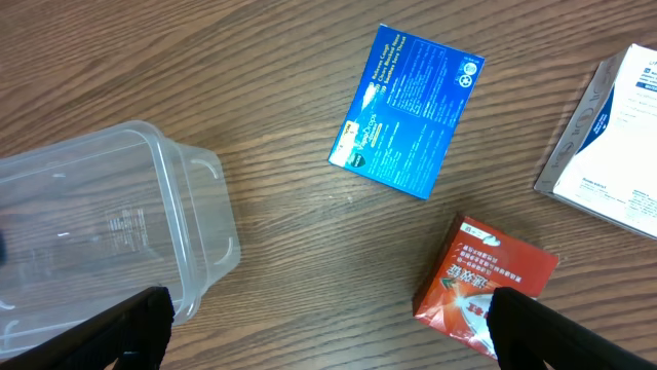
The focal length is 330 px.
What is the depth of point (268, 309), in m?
0.303
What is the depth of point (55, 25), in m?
0.337
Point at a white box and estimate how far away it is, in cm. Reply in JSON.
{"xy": [598, 175], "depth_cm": 22.2}
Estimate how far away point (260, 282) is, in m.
0.304
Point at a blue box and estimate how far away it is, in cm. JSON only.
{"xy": [421, 75], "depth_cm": 24.7}
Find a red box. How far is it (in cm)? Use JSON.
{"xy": [491, 261], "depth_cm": 23.9}
